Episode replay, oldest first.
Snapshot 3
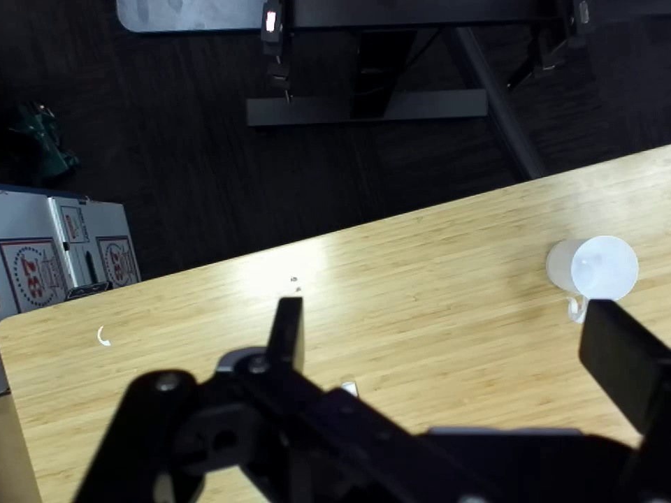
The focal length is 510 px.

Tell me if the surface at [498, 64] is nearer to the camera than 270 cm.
Yes.
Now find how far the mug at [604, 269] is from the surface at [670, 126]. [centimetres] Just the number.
106
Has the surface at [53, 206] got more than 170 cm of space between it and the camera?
No.
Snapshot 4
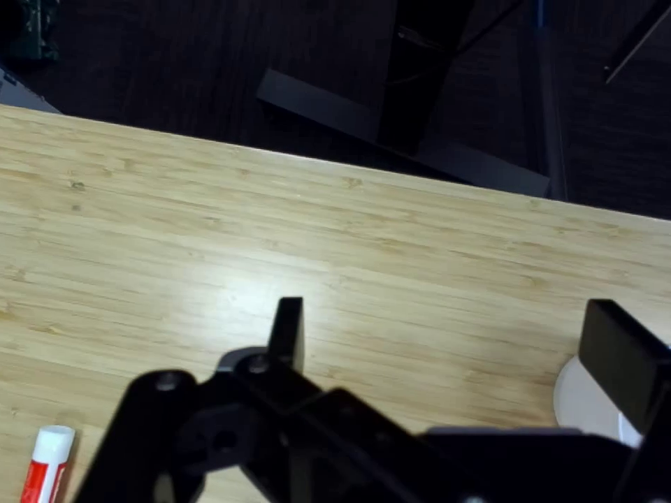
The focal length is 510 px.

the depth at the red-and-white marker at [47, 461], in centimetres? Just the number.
29
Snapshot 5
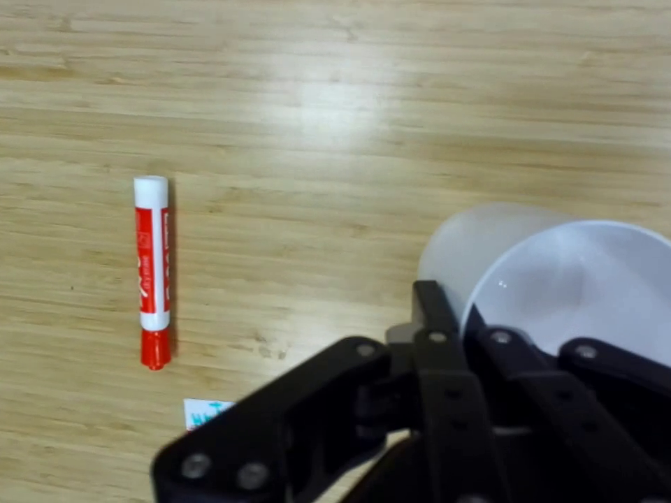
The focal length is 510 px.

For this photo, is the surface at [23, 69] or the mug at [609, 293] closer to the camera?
mug at [609, 293]
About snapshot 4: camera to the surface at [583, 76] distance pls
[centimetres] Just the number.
110
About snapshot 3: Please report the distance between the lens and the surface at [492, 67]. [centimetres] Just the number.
136
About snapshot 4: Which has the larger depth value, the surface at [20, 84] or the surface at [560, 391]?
surface at [20, 84]
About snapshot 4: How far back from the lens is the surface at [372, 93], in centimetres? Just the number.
114
